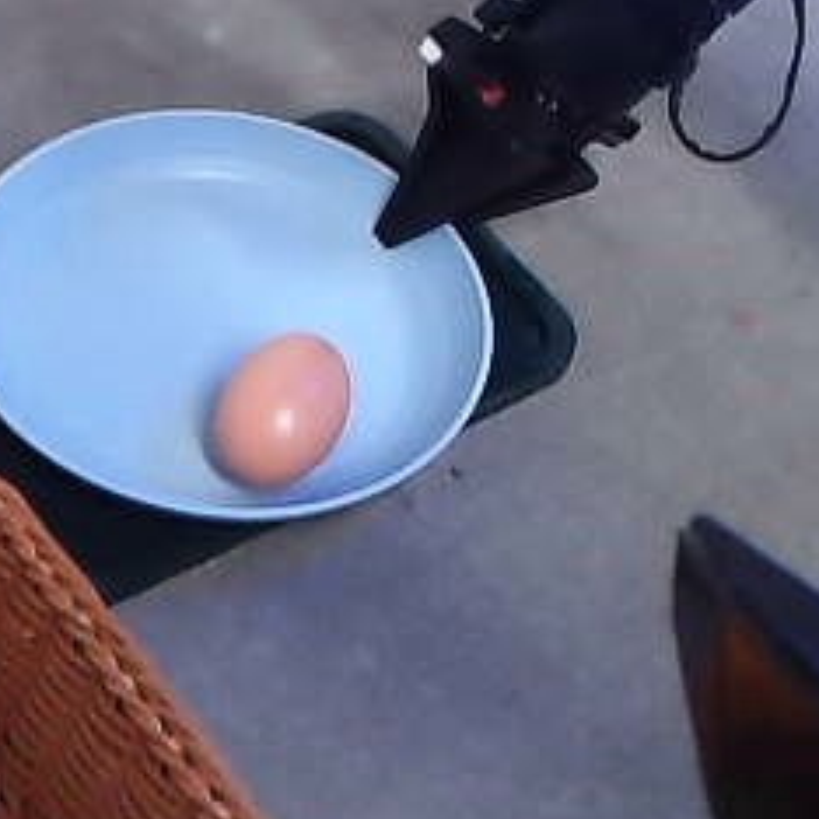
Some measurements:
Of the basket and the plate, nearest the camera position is the basket.
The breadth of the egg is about 4.9 cm.
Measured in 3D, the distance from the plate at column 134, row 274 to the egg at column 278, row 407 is 10.0 cm.
